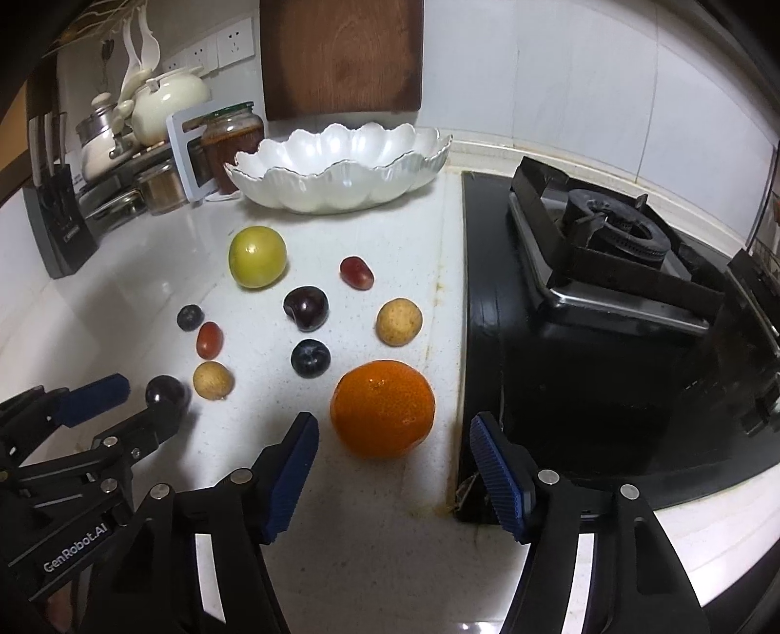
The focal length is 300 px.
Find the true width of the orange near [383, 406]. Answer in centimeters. 4.3 centimeters
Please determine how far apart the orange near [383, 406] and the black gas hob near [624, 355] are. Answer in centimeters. 16.9 centimeters
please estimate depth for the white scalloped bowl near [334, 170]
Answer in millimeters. 224 millimeters
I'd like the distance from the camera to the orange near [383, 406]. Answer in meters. 0.114 meters
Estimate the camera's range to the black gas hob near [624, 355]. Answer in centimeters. 16.2 centimeters
